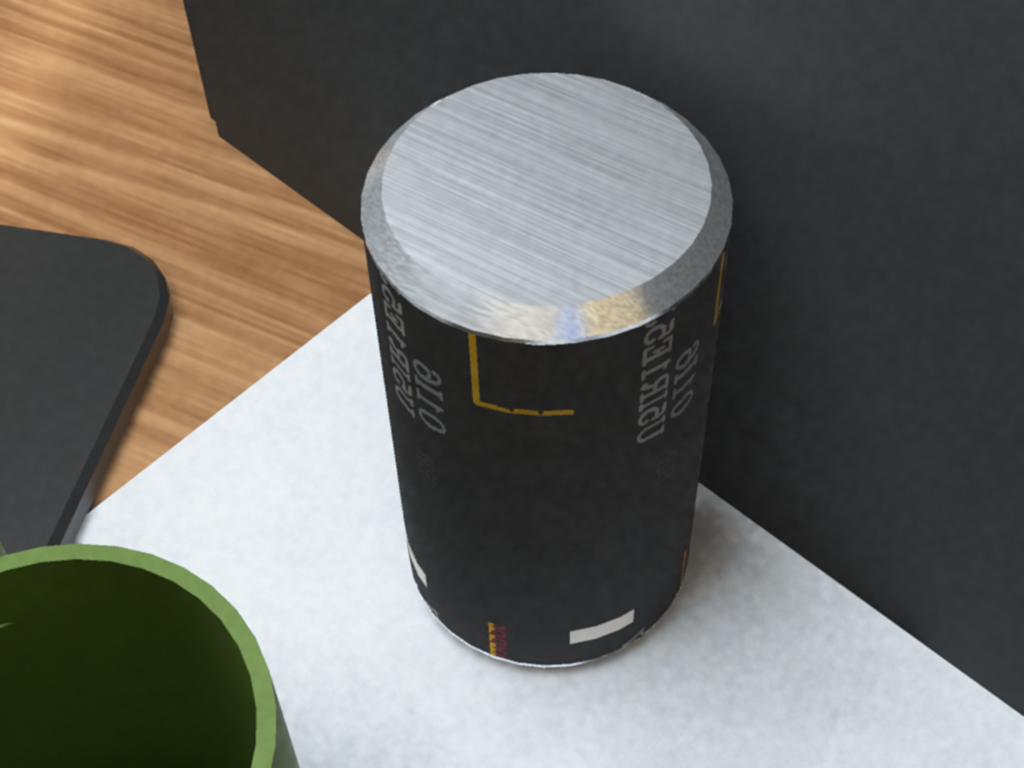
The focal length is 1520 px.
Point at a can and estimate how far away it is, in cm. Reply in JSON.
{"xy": [547, 355], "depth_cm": 25.3}
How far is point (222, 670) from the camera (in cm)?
26.8
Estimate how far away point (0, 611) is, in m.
0.259
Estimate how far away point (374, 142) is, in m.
0.389
